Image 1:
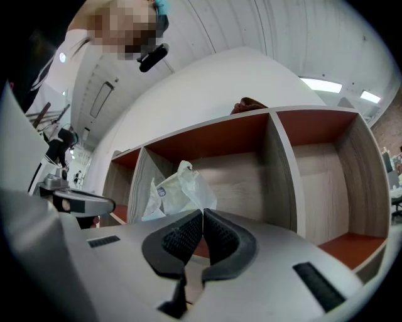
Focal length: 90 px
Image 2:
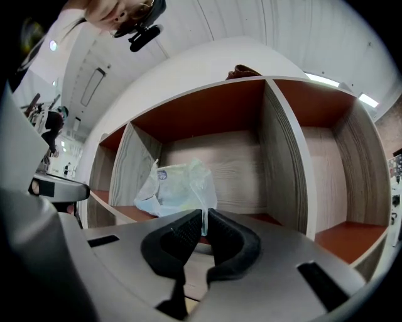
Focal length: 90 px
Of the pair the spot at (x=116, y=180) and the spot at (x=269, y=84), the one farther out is the spot at (x=116, y=180).
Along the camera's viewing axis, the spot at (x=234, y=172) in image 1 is 26 cm out.
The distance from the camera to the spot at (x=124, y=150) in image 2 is 19 cm.
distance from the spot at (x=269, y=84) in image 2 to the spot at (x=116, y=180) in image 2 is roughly 33 cm
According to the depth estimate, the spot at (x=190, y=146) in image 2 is 28 cm from the camera.
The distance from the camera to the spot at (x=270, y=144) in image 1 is 16 cm.
